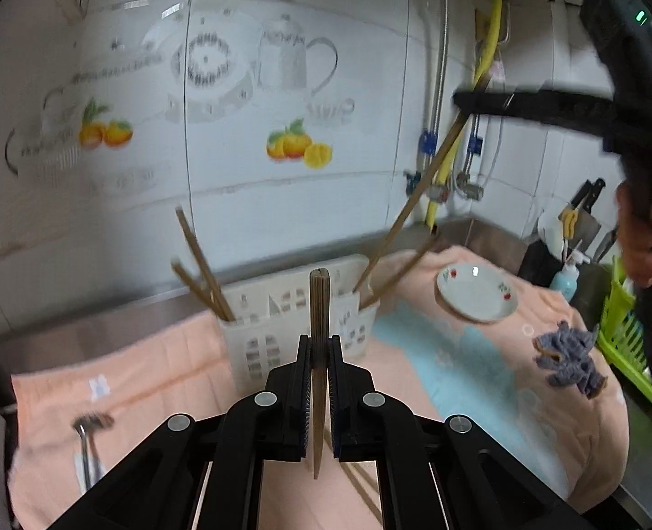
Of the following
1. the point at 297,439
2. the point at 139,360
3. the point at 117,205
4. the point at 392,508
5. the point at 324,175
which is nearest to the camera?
the point at 392,508

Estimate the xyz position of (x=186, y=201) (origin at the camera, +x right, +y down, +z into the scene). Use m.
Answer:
(-0.164, -0.076, 0.298)

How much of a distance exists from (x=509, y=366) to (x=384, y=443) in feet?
1.461

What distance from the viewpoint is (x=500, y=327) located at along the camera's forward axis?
45.2 cm

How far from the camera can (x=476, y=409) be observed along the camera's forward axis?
31.3 cm

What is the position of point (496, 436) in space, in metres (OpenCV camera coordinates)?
(0.230, 0.226, 0.271)

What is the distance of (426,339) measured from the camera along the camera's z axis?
1.435ft

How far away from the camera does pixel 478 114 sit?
138 mm

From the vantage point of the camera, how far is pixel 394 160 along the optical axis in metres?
0.446

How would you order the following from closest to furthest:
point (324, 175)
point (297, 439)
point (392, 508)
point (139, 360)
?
point (392, 508), point (297, 439), point (139, 360), point (324, 175)

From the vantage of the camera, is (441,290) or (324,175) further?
(441,290)

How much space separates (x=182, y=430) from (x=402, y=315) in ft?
1.519

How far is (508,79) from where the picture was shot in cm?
44.0

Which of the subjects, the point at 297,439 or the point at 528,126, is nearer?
the point at 297,439

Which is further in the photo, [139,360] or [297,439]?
[139,360]

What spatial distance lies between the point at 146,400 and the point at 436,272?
0.573 meters

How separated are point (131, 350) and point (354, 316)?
0.973ft

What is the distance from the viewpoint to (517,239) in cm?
56.1

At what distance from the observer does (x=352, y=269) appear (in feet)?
1.193

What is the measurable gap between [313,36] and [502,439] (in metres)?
0.577

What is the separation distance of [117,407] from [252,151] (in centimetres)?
37.6

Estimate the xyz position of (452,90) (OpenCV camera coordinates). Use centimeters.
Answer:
(25.0, -34.3, 43.4)

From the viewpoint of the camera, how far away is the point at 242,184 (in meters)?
0.328
